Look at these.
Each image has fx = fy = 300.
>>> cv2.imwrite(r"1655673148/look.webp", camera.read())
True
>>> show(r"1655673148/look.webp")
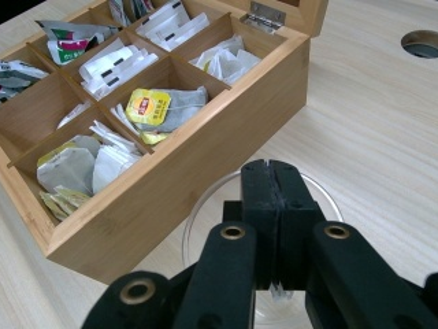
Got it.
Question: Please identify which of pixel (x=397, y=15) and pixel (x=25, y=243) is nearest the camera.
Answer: pixel (x=25, y=243)

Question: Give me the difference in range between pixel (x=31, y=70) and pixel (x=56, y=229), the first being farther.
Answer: about 10.9 cm

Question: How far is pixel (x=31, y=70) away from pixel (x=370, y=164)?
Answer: about 30.9 cm

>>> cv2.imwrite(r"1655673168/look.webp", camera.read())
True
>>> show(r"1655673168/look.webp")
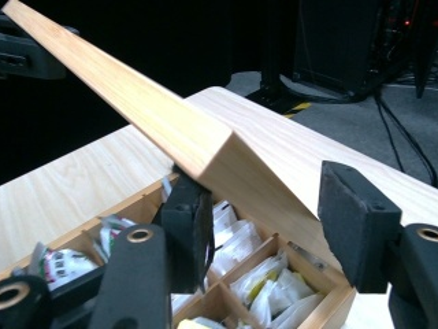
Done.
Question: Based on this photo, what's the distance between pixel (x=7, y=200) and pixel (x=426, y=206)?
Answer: about 60.3 cm

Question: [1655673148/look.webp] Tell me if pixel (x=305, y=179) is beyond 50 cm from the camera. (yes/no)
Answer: no

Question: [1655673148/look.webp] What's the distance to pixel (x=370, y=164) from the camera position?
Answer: about 23.7 cm

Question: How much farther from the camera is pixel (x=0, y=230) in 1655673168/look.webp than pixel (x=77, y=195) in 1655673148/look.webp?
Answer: 23.3 cm

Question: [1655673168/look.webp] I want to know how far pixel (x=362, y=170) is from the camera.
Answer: about 42.4 cm

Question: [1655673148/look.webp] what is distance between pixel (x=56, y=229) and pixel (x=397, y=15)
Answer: about 40.7 cm

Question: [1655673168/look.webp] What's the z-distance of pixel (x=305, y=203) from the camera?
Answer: about 39.2 cm

